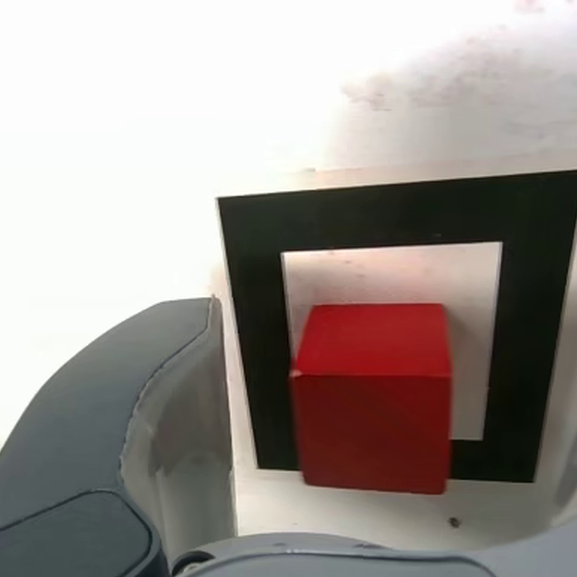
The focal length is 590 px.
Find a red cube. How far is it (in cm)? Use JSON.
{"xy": [371, 375], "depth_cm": 14.8}
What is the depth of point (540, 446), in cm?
19.1
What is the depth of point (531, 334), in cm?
17.2
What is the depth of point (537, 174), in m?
0.149
